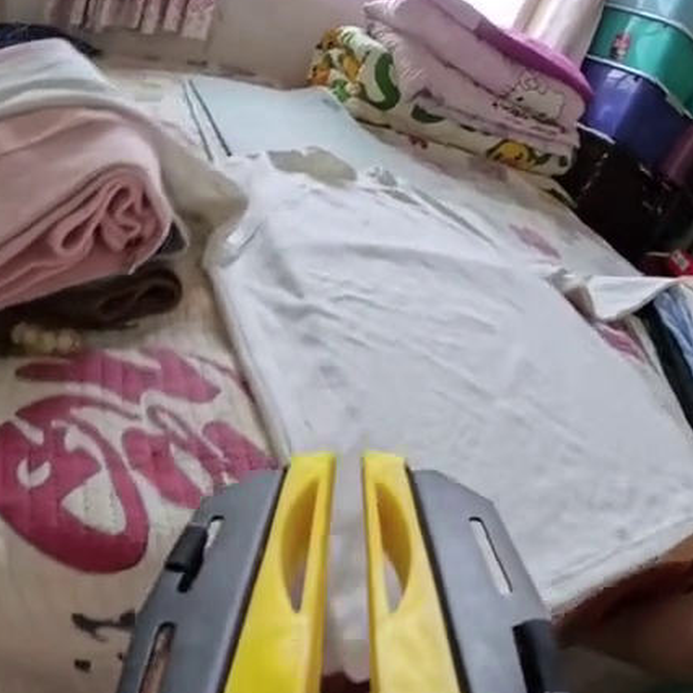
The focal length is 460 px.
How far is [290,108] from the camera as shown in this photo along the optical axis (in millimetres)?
1444

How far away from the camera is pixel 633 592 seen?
0.636 meters

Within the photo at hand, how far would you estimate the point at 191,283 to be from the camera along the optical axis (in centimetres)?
51.8

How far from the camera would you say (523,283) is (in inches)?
30.70

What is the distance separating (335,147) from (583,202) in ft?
5.313

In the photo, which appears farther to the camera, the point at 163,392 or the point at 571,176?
the point at 571,176

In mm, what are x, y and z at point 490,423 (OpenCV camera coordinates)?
(150, 76, 455)

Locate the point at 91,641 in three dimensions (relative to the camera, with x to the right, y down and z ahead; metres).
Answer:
(-0.184, 0.199, 0.246)

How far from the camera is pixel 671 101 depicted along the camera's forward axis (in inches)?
75.21

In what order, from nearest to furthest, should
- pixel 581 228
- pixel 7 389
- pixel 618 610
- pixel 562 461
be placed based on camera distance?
pixel 7 389
pixel 562 461
pixel 618 610
pixel 581 228

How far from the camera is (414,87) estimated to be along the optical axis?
152.0 centimetres

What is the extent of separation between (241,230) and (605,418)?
0.554 metres

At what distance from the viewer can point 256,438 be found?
34.7 cm

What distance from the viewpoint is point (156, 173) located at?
1.202ft

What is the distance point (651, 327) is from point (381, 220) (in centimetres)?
65.2

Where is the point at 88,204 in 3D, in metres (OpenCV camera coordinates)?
(-0.189, -0.114, 0.308)

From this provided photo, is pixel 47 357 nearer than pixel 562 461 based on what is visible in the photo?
Yes

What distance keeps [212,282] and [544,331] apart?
48.4cm

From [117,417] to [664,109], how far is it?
280.0cm

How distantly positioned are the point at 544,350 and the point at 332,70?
1732mm

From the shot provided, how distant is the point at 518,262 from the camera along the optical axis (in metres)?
0.873

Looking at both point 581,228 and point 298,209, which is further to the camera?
point 581,228

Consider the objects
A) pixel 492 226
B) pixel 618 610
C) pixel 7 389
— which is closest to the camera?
pixel 7 389
